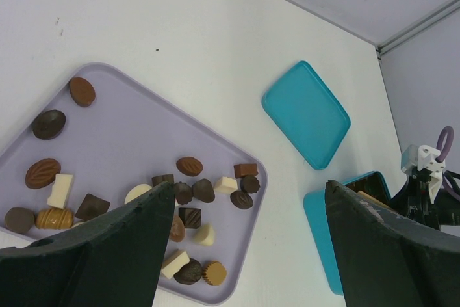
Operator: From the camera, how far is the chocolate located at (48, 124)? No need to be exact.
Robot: Roughly 30 centimetres.
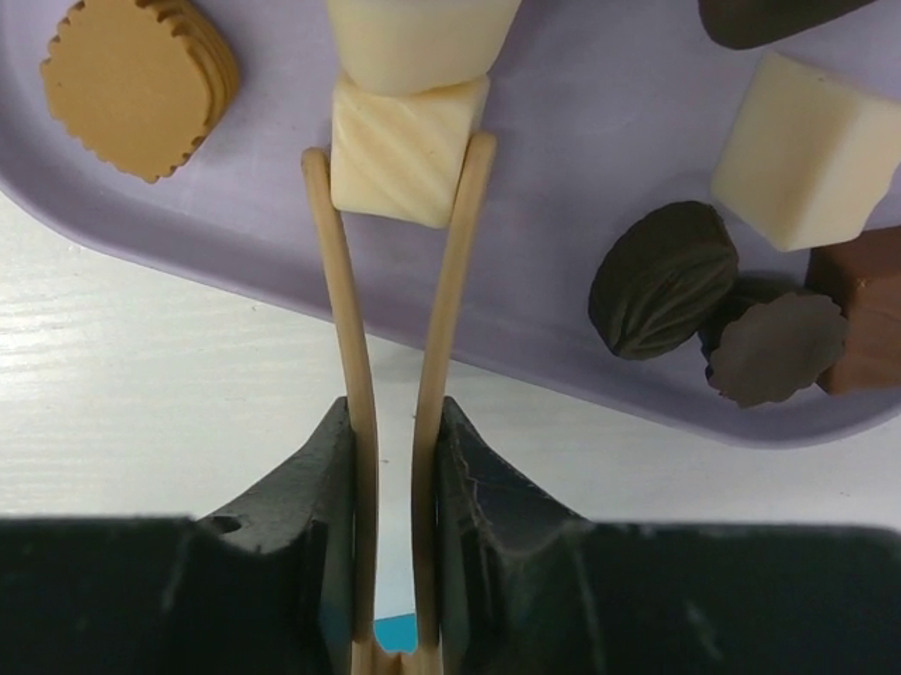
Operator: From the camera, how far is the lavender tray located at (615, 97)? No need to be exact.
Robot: Roughly 12 centimetres.
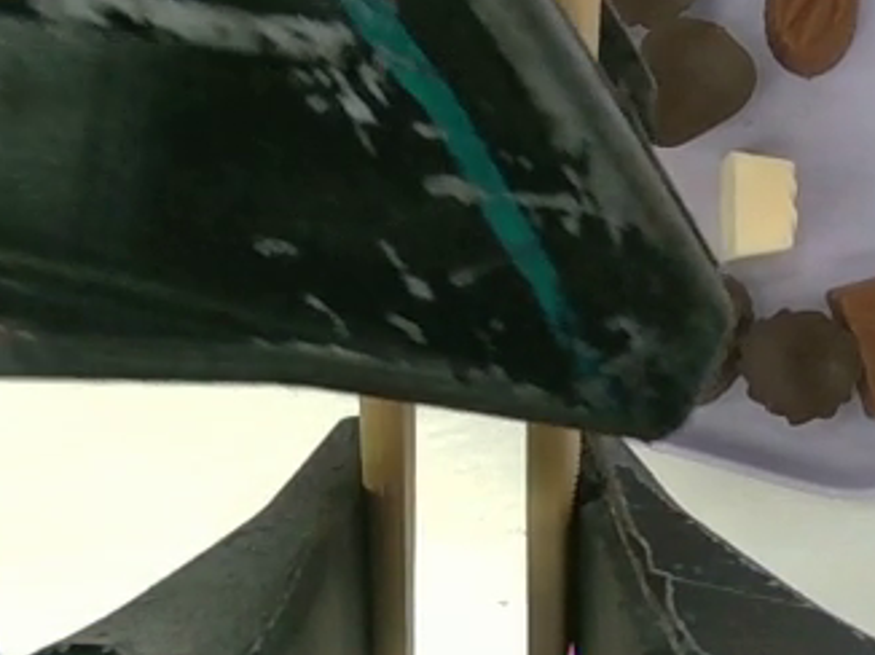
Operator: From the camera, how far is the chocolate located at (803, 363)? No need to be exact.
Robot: Roughly 29 centimetres.
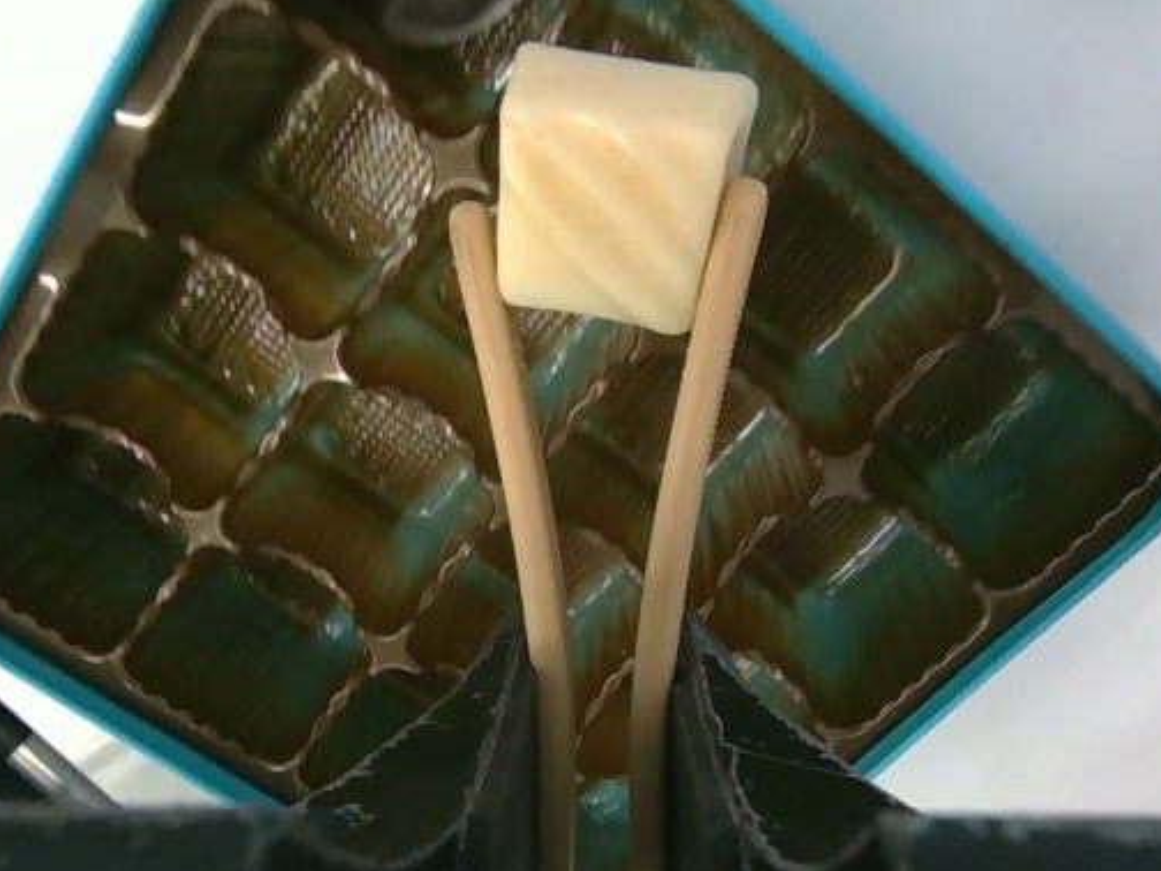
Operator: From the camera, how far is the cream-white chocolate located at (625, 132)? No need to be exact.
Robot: Roughly 10 centimetres.
